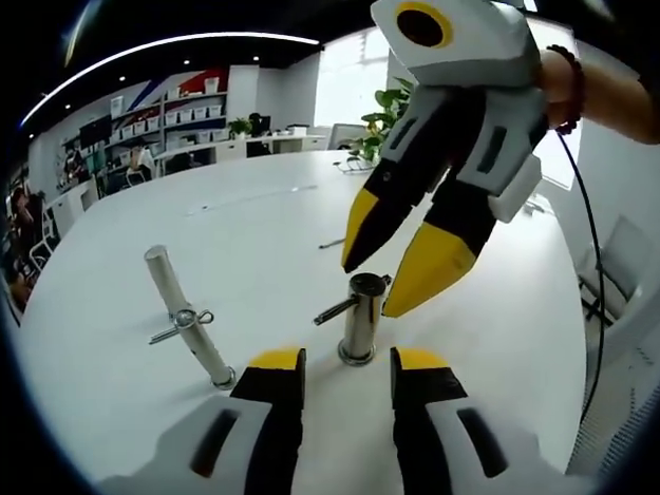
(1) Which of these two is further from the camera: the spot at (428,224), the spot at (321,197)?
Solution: The spot at (321,197)
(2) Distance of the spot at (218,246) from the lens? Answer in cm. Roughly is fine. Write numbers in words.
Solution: Twenty-six centimetres
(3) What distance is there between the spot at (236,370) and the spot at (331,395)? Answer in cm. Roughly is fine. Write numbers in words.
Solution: Seven centimetres
